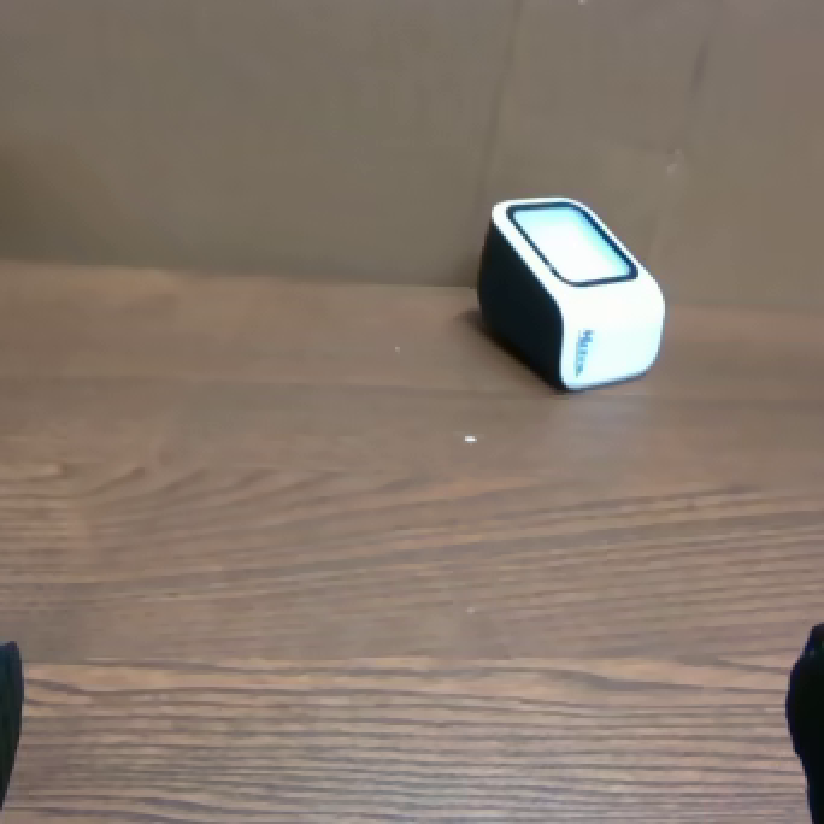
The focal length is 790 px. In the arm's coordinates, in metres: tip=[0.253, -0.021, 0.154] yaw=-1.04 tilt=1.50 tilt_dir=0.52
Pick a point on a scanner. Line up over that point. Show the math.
Scanner: at (572, 324)
Where the gripper would land: below the picture
Gap right in the picture: about 0.135 m
Gap up in the picture: about 0.374 m
Picture right, in the arm's axes = (cos(yaw), sin(yaw)) = (cos(-1.04), sin(-1.04)) = (0.506, -0.862)
Picture up, in the arm's axes = (-sin(yaw), cos(yaw)) = (0.862, 0.506)
Move = gap right * picture right + gap up * picture up = 0.135 * (0.506, -0.862) + 0.374 * (0.862, 0.506) = (0.391, 0.073) m
New position = tip + move = (0.253, -0.021) + (0.391, 0.073) = (0.644, 0.052) m
Distance to move = sqrt(0.391^2 + 0.073^2) = 0.398 m
Lined up to begin with (within 0.02 m)? 0.398 >= 0.02, so no
